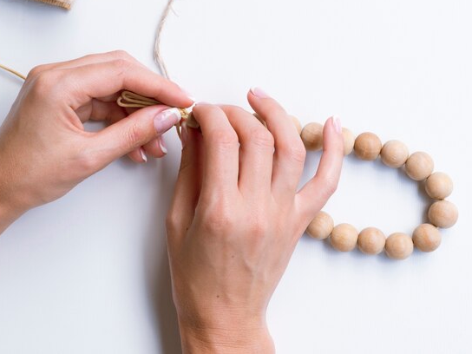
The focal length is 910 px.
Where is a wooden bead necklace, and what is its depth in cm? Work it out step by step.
Pixel: (370, 154)
Edges: (125, 91), (453, 224)
Span in the image = sqrt((453 - 125)^2 + (224 - 91)^2) = 354 px
Real span: about 25.0 cm
Distance = focal length * real span / span in the image = 910 * 25.0 / 354 = 64.3 cm
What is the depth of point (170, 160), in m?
0.656
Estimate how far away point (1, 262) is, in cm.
65.5
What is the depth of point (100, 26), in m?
0.671
